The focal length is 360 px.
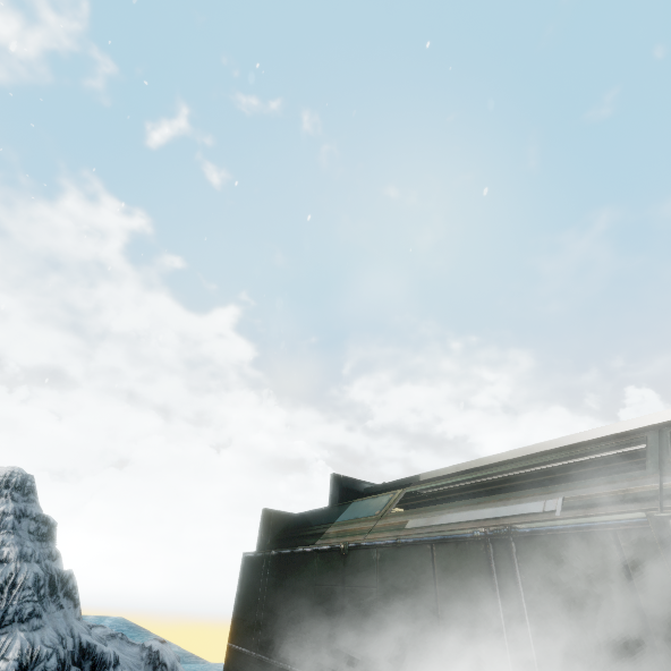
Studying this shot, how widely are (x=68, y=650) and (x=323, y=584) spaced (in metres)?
7.04

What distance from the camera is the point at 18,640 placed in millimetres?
6915

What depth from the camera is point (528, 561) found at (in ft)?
10.0

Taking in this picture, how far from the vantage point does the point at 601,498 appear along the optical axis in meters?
3.21

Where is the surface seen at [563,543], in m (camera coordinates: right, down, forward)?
(1.82, 1.68, 2.89)

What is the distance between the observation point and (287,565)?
5957mm

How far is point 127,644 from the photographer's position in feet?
35.8

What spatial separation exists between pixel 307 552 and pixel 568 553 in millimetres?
3974

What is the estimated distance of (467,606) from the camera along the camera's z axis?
331cm

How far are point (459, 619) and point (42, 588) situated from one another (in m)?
9.85

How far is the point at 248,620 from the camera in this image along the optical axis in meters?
6.29

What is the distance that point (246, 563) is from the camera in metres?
7.15

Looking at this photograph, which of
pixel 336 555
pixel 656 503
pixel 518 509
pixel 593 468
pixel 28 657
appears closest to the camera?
pixel 656 503

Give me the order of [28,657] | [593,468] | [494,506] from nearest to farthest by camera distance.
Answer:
[494,506], [593,468], [28,657]

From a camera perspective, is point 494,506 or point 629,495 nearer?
point 629,495

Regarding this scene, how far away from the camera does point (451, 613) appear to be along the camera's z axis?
3.41m

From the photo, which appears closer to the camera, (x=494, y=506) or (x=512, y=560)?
(x=512, y=560)

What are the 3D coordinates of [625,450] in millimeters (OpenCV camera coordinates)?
(3244, 1310, 4094)

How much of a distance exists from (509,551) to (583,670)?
2.72ft

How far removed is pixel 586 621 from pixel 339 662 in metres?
3.08

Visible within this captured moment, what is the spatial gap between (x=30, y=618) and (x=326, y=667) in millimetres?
7237

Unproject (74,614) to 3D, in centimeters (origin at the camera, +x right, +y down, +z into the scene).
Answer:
(-642, 690, 866)
